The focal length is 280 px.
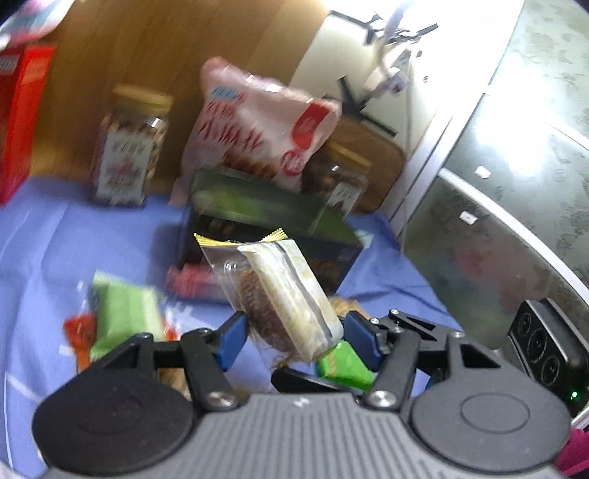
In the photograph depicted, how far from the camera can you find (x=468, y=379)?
0.197 ft

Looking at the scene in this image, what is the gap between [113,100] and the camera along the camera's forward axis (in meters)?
0.235

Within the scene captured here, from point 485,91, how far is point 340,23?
0.419 meters

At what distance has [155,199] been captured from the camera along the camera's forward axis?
371 millimetres

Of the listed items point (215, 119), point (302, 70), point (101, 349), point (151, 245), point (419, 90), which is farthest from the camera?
point (419, 90)

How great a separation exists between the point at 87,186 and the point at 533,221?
0.815 m

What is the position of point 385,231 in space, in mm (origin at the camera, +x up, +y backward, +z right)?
(53, -640, 204)

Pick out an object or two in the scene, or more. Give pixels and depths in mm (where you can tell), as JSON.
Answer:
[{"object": "blue tablecloth", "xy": [74, 240], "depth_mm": 211}, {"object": "clear-wrapped snack cake", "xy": [287, 294]}, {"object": "patterned cabinet", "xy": [496, 184], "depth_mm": 495}, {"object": "pink snack bag", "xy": [257, 122], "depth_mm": 358}, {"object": "open dark green box", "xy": [265, 206], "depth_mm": 294}]

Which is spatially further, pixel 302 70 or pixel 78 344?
pixel 302 70

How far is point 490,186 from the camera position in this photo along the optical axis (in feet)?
1.662

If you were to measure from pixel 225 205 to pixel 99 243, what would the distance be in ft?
0.478

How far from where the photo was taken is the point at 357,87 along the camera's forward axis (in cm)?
45.9

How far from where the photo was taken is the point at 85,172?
12.10 inches

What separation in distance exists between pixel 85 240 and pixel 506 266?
2.370ft

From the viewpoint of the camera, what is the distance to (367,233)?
1.928ft

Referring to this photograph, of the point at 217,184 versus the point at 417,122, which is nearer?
the point at 217,184

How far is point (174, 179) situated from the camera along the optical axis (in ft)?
1.303

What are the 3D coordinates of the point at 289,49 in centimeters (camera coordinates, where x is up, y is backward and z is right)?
(33.4, -35.8, -2.0)
